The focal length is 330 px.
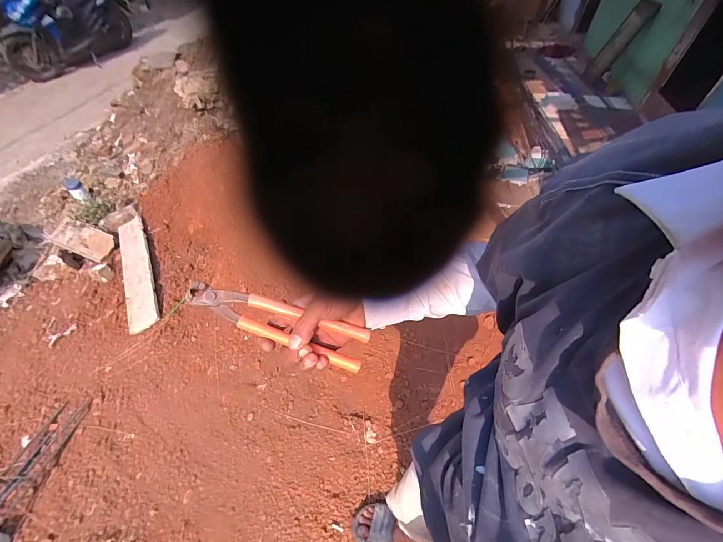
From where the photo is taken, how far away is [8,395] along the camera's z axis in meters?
1.629

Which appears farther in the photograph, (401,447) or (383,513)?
(401,447)

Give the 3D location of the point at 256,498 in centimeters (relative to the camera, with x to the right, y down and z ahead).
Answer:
(-39.2, 84.7, 121.9)

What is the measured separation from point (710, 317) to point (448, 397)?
144.0 centimetres

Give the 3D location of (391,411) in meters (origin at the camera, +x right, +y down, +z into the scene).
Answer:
(0.133, 0.617, 1.435)

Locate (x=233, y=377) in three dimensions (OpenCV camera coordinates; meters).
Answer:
(-0.592, 0.492, 1.514)

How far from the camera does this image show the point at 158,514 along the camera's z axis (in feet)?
3.933

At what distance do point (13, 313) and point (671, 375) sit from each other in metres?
2.940

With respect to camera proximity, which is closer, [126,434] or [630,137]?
[630,137]

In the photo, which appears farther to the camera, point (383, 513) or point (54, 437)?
point (54, 437)

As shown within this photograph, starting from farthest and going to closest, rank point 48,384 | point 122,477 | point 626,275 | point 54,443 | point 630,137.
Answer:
point 48,384
point 54,443
point 122,477
point 630,137
point 626,275

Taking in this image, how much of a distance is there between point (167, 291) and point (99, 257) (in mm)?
592

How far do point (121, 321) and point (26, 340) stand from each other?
57.5 centimetres

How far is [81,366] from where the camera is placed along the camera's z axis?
168.0 cm

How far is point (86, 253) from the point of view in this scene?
2.076 meters

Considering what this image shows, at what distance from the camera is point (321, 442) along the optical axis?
134.5cm

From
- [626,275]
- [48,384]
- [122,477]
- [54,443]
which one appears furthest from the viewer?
[48,384]

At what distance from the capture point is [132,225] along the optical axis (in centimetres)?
221.0

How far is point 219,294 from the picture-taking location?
1.279 ft

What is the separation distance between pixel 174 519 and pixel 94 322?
121.1cm

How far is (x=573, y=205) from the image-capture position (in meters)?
0.235

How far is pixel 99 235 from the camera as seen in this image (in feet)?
6.859

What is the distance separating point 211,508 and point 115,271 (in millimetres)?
1547
